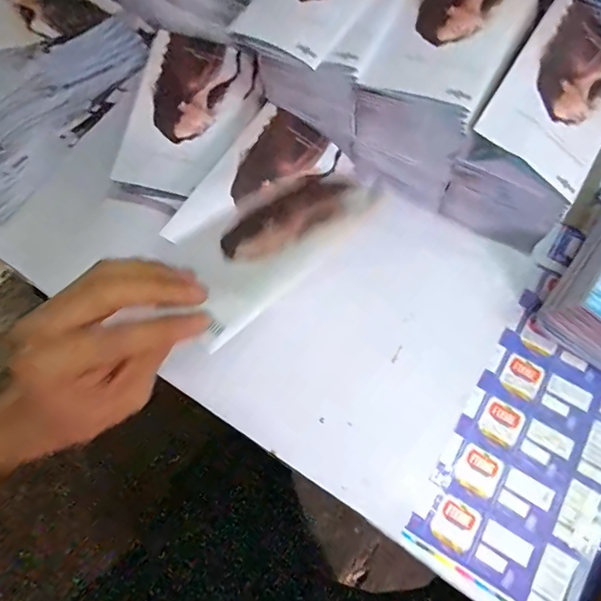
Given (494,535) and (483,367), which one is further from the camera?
(483,367)

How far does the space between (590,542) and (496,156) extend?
0.330m

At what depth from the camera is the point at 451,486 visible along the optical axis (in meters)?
0.361

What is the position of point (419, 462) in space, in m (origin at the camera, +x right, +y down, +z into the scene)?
(0.107, 0.145, 0.372)

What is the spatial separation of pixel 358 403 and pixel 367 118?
0.875ft

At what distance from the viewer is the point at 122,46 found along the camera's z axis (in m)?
0.524

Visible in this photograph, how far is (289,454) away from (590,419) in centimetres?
27.6

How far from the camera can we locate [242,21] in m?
0.399

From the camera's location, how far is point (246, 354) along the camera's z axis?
0.394 metres

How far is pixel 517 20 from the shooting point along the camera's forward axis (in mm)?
348

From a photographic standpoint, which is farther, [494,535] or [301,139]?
[301,139]

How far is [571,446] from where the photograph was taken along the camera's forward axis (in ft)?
1.182

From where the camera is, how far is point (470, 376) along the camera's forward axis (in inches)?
15.45

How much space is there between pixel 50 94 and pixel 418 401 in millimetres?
508

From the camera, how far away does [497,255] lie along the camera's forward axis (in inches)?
16.93

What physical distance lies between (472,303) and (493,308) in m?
0.022

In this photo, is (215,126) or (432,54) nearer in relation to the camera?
(432,54)

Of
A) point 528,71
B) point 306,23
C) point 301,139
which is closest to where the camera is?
point 528,71

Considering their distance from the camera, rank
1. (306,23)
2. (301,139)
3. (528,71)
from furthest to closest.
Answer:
(301,139), (306,23), (528,71)

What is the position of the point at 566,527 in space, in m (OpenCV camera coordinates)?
(0.226, 0.193, 0.343)

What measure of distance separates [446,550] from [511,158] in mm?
332

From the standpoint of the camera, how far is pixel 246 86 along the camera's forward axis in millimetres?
463

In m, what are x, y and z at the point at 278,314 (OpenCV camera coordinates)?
(-0.019, 0.014, 0.399)
